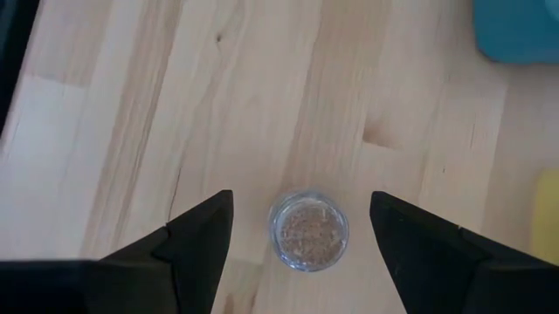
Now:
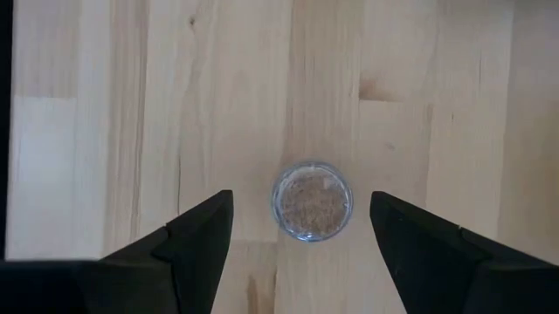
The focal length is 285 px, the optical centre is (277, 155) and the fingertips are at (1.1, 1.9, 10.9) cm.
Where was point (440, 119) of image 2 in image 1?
[433, 170]
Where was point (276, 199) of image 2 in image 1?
[276, 225]
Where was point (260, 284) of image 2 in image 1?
[238, 305]
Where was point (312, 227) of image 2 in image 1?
[307, 257]
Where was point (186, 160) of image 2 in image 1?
[188, 165]
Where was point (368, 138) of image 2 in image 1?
[365, 177]
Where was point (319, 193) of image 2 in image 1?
[319, 226]
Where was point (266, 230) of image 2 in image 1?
[254, 250]
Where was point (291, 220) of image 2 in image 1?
[288, 248]
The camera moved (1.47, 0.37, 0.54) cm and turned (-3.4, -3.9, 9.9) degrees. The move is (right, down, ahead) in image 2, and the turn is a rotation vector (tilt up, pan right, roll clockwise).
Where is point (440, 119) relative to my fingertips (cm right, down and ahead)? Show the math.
Same point in image 1: (433, 170)
Lens distortion: small
Without the rotation = (433, 170) rotated by (3.4, 3.9, -9.9) degrees = (458, 124)
Shift in x = 458 - 440 = 18 px
Pixels from centre = 458 - 277 = 181 px
Depth = (focal length * move right - pixels from centre * move ahead) / shift = (285 * 1.47 - 181 * 0.54) / 18 = (418.95 - 97.74) / 18 = 321.21 / 18 = 17.8 cm
Right of the camera = (x - centre x) * depth / focal length = (440 - 277) * 17.8 / 285 = 10.2 cm
Down from the camera = (y - centre y) * depth / focal length = (119 - 155) * 17.8 / 285 = -2.2 cm
From the fingertips = (right, down, depth) - fingertips = (10.2, -2.2, 17.8) - (1.1, 1.9, 10.9) = (9.1, -4.1, 6.9) cm
Between the fingers? no
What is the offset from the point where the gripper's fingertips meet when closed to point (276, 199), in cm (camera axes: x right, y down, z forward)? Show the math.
Same point in image 1: (276, 225)
Lens distortion: small
Without the rotation = (276, 225) rotated by (3.4, 3.9, -9.9) degrees = (306, 205)
Shift in x = 306 - 276 = 30 px
Pixels from centre = 306 - 277 = 29 px
Depth = (focal length * move right - pixels from centre * move ahead) / shift = (285 * 1.47 - 29 * 0.54) / 30 = (418.95 - 15.66) / 30 = 403.29 / 30 = 13.4 cm
Right of the camera = (x - centre x) * depth / focal length = (276 - 277) * 13.4 / 285 = 0.0 cm
Down from the camera = (y - centre y) * depth / focal length = (199 - 155) * 13.4 / 285 = 2.1 cm
From the fingertips = (right, down, depth) - fingertips = (0.0, 2.1, 13.4) - (1.1, 1.9, 10.9) = (-1.1, 0.2, 2.5) cm
Between the fingers? no
